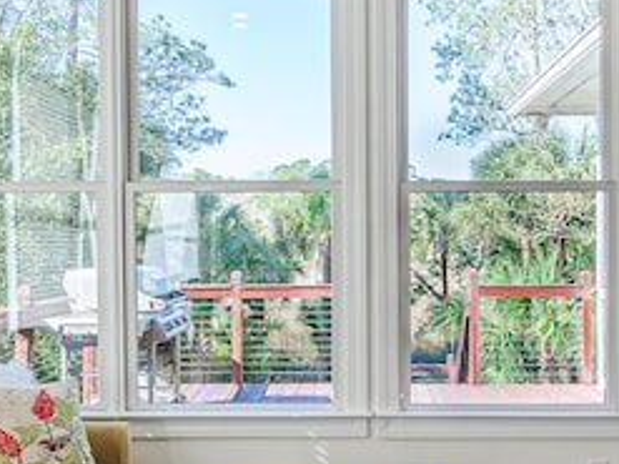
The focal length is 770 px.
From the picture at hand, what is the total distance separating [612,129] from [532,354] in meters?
0.96

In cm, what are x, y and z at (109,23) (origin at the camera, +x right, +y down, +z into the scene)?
(-78, -83, 316)

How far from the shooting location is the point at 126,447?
2804 millimetres

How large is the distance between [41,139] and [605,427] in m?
2.53

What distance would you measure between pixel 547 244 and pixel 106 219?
69.8 inches

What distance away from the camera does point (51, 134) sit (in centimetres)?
322

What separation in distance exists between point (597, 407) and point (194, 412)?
1.62m

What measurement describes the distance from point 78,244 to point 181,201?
447 mm

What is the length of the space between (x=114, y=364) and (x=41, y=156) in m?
0.89

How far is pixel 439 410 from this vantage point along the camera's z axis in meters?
3.06

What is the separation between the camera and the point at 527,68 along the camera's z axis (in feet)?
9.94

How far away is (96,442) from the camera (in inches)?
110

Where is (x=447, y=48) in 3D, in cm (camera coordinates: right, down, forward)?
(56, -74, 306)

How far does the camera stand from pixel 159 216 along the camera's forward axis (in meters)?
3.19

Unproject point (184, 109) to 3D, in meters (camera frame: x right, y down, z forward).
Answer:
(-0.49, -0.50, 3.19)

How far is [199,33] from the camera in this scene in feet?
10.5

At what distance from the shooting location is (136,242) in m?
3.19

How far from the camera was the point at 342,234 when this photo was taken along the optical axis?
310cm
